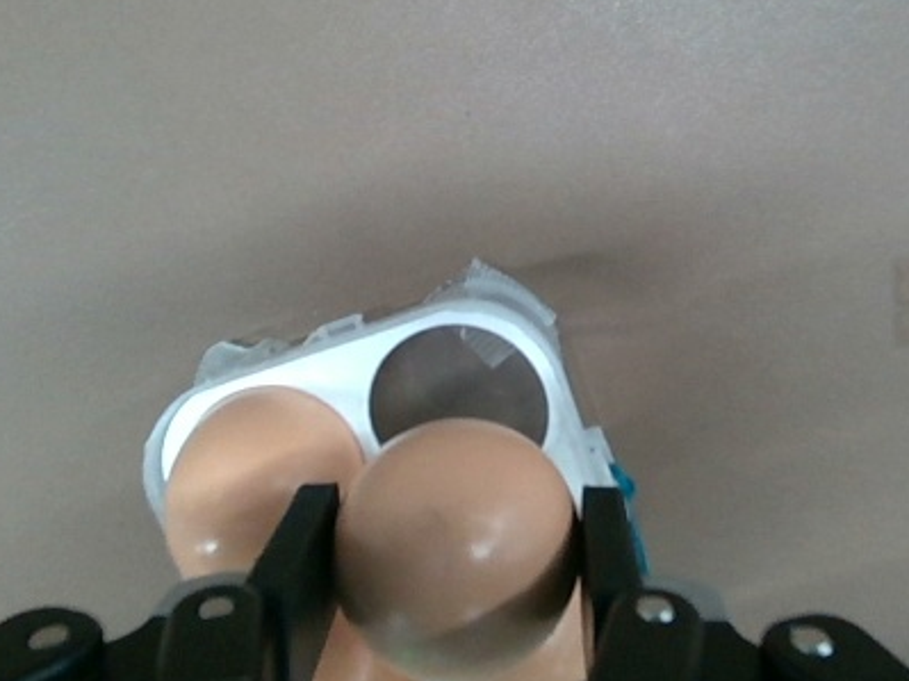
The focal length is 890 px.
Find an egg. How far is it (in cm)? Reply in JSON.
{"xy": [272, 440], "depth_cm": 19.0}
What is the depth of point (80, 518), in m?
0.24
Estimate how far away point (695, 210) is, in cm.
22.6
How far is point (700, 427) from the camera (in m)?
0.23
